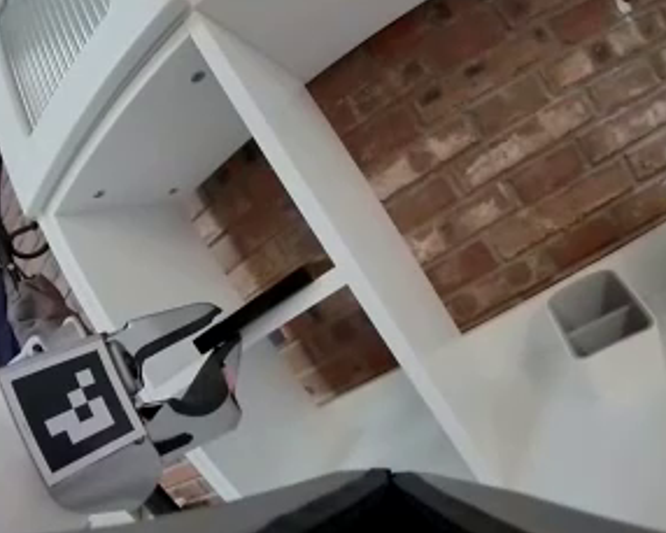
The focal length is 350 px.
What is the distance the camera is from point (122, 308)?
394mm

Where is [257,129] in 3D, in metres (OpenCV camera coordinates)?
(-0.060, -0.107, 0.270)

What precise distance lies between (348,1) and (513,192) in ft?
1.162

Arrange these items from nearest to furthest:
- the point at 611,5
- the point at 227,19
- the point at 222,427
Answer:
the point at 222,427 → the point at 227,19 → the point at 611,5

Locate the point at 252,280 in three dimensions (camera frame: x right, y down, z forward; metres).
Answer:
(-0.155, 0.026, 0.680)

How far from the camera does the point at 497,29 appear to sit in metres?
0.460

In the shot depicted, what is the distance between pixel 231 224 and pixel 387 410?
441mm

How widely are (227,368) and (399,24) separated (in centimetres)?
55.5

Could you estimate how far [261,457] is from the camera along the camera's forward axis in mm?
433

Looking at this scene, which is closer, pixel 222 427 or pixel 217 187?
pixel 222 427

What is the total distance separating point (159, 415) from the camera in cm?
17.9

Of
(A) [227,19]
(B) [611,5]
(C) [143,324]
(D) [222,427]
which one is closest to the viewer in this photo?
(D) [222,427]

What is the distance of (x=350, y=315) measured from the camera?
631mm

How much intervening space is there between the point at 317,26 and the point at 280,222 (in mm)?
331

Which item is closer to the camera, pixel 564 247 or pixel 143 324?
pixel 143 324

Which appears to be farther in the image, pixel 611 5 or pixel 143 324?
pixel 611 5

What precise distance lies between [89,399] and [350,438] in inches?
18.87

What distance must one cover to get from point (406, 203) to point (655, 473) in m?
0.481

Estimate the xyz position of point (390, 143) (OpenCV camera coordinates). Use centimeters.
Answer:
(8.8, -19.8, 54.7)

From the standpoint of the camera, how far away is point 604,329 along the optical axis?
31.9cm

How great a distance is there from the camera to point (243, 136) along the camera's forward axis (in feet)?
1.685

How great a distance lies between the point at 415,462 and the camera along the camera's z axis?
0.392m

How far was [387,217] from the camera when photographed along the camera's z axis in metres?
0.466
